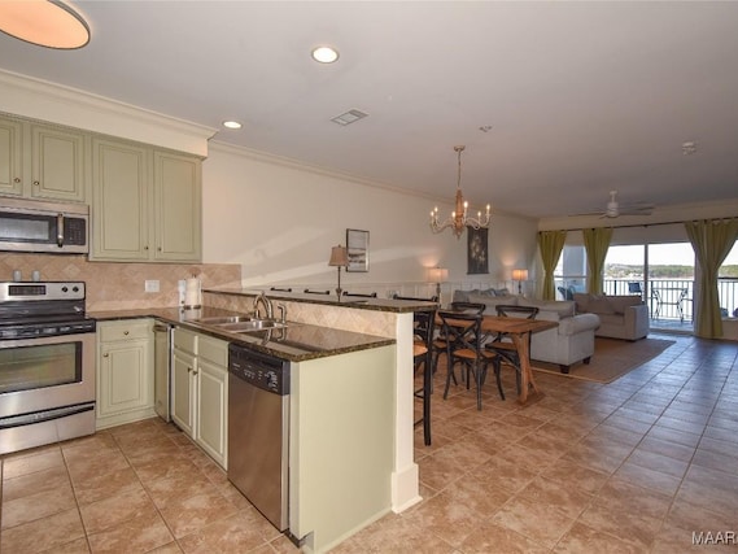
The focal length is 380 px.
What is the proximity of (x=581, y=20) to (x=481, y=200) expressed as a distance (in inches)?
217

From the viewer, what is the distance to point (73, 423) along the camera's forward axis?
2816 millimetres

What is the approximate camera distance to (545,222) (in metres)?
10.1

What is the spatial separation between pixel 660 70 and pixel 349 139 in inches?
105

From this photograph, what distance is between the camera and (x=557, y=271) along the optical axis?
33.0 ft

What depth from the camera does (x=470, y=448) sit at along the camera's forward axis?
9.48ft

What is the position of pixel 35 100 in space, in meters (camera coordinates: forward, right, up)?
(2.89, -2.56, 1.35)

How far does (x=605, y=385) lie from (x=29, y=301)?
5.60 meters

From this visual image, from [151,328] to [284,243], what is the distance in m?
2.07

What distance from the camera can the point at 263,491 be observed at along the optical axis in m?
1.92

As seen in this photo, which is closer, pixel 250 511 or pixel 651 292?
pixel 250 511

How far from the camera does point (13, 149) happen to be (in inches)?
111

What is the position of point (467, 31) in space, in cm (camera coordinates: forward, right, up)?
(227, 58, 144)

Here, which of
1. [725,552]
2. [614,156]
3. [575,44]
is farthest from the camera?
[614,156]

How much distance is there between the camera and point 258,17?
7.04 feet

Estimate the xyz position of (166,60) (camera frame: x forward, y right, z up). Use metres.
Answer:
(2.56, -1.37, 1.46)

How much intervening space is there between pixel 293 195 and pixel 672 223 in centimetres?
794

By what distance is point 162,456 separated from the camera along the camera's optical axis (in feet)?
8.67

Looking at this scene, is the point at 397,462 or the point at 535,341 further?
the point at 535,341

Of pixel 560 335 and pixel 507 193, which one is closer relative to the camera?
pixel 560 335

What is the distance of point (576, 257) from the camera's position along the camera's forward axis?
32.3 feet

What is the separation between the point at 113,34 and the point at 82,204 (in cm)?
145

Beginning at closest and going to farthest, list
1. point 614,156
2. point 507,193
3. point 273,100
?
point 273,100, point 614,156, point 507,193
